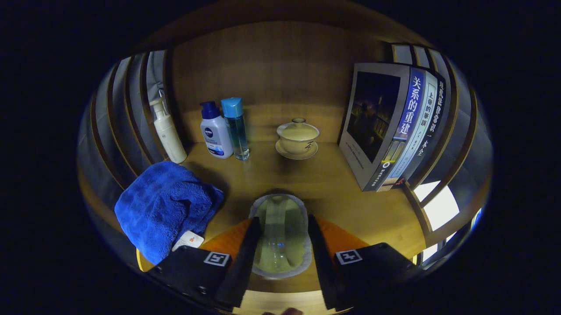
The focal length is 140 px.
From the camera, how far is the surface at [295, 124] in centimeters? 28 centimeters.
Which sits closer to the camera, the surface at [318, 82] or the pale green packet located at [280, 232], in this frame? The pale green packet located at [280, 232].
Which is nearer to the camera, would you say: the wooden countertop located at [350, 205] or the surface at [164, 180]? The surface at [164, 180].
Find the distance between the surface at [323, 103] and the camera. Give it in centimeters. 30 centimeters.
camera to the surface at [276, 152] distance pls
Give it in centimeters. 33 centimeters.
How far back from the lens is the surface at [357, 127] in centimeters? 25 centimeters.
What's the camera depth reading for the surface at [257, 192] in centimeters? 23 centimeters.
